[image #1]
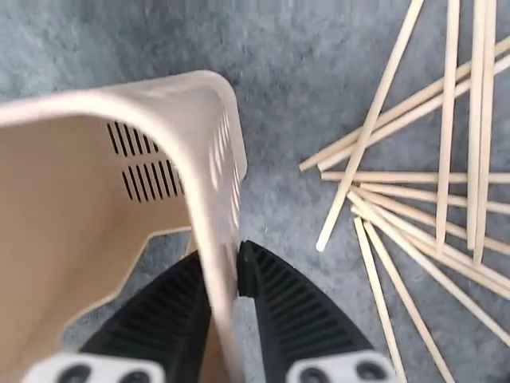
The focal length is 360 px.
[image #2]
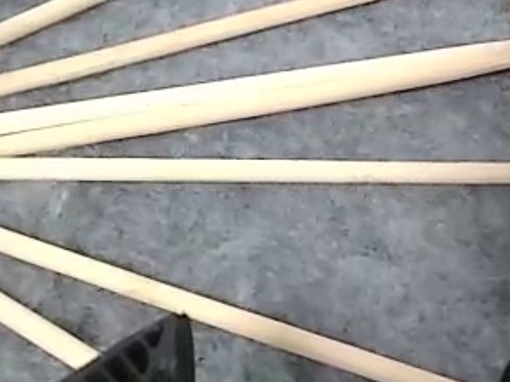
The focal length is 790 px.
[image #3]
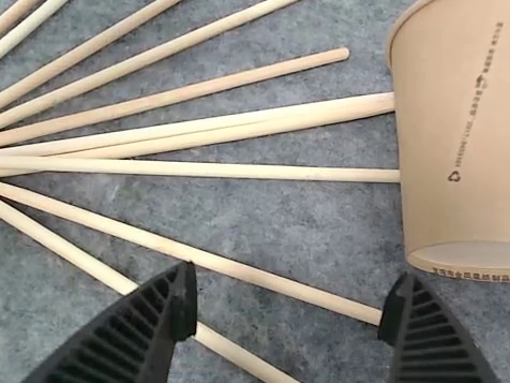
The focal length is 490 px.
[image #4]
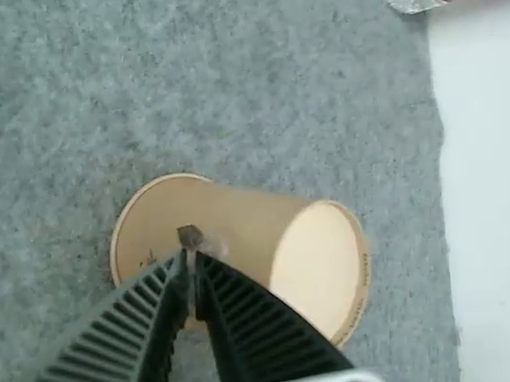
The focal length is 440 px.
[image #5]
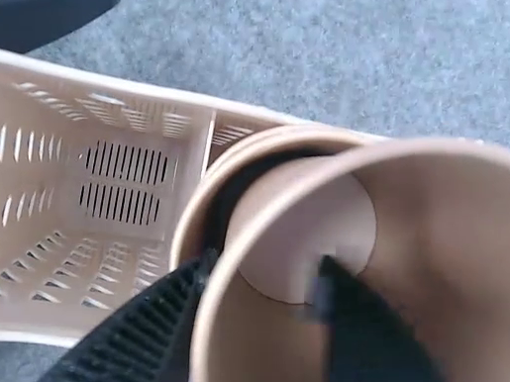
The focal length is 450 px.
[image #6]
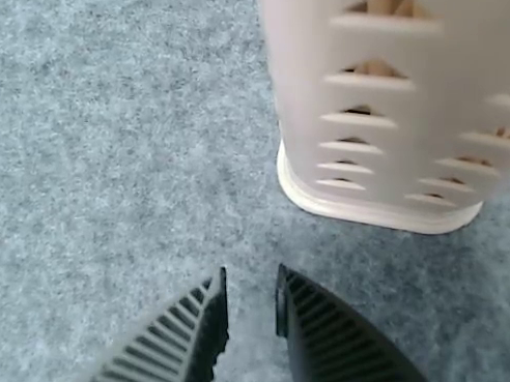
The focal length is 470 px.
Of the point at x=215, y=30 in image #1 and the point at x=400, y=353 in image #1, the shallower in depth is the point at x=215, y=30 in image #1.
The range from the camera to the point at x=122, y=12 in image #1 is 21 centimeters.
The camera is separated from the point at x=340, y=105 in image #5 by 30 centimeters.
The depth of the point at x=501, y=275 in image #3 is 16 centimeters.
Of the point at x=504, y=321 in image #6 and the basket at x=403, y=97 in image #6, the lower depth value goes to the basket at x=403, y=97 in image #6.
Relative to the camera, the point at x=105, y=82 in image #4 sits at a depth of 18 centimeters.
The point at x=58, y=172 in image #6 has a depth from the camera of 16 centimeters.
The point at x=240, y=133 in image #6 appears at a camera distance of 16 centimeters.
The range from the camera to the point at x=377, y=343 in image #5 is 10 centimeters.
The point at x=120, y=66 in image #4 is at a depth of 18 centimeters.
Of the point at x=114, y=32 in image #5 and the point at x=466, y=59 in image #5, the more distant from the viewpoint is the point at x=466, y=59 in image #5.
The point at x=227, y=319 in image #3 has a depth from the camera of 17 centimeters.
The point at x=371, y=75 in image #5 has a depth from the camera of 31 centimeters.
